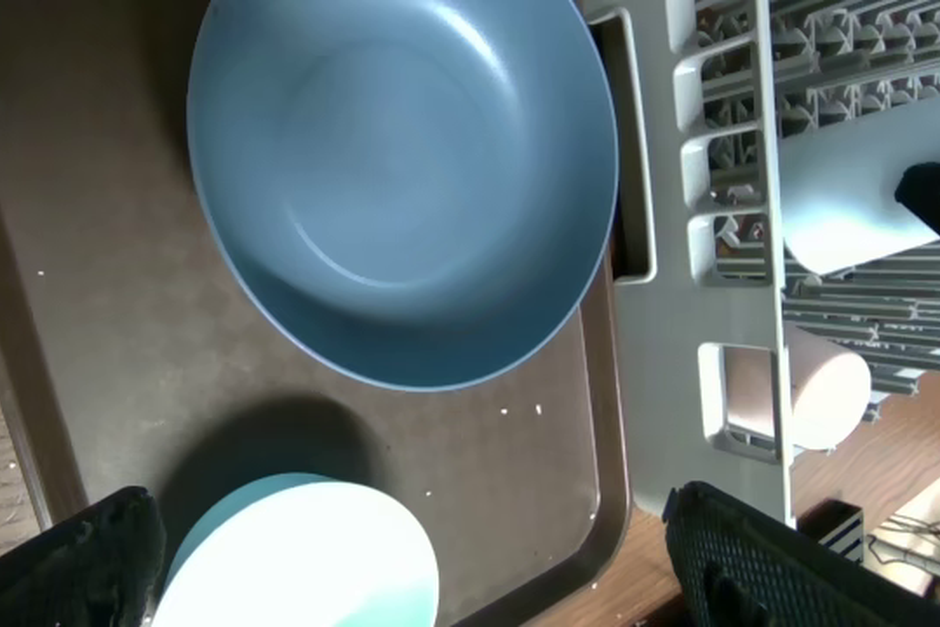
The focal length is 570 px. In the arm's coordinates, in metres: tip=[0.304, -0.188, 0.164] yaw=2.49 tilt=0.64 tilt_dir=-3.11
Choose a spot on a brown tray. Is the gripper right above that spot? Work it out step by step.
Brown tray: pixel (164, 397)
Going straight down, the gripper lands at: (210, 368)
Gap right in the image ≈ -0.018 m
Gap up in the image ≈ -0.011 m
Image right, in the arm's axes = (cos(yaw), sin(yaw)) = (cos(2.49), sin(2.49)) = (-0.795, 0.606)
Image up, in the arm's axes = (-sin(yaw), cos(yaw)) = (-0.606, -0.795)
Move = gap right * image right + gap up * image up = -0.018 * (-0.795, 0.606) + (-0.011) * (-0.606, -0.795) = (0.021, -0.002) m
New position = tip + move = (0.304, -0.188) + (0.021, -0.002) = (0.325, -0.190) m
Distance to move = sqrt(0.021^2 + (-0.002)^2) = 0.021 m
Lined up (within 0.02 m)? 0.021 >= 0.02, so no
